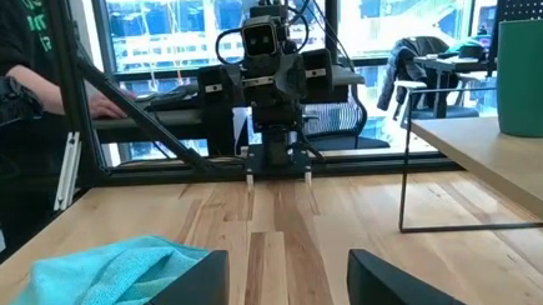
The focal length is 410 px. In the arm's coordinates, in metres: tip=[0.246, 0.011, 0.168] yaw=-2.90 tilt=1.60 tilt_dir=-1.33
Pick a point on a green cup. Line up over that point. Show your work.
Green cup: pixel (537, 56)
Where the gripper would land: below the image
Error right in the image ≈ 0.235 m
Error up in the image ≈ 0.274 m
Image right, in the arm's axes = (cos(yaw), sin(yaw)) = (cos(-2.90), sin(-2.90)) = (-0.971, -0.239)
Image up, in the arm's axes = (-sin(yaw), cos(yaw)) = (0.239, -0.971)
Move = error right × image right + error up × image up = 0.235 × (-0.971, -0.239) + 0.274 × (0.239, -0.971) = (-0.163, -0.322) m
Goal = tip + move = (0.246, 0.011) + (-0.163, -0.322) = (0.083, -0.311) m
Distance to move = √((-0.163)² + (-0.322)²) = 0.361 m
Already lined up (within 0.02 m)? 0.361 ≥ 0.02, so no
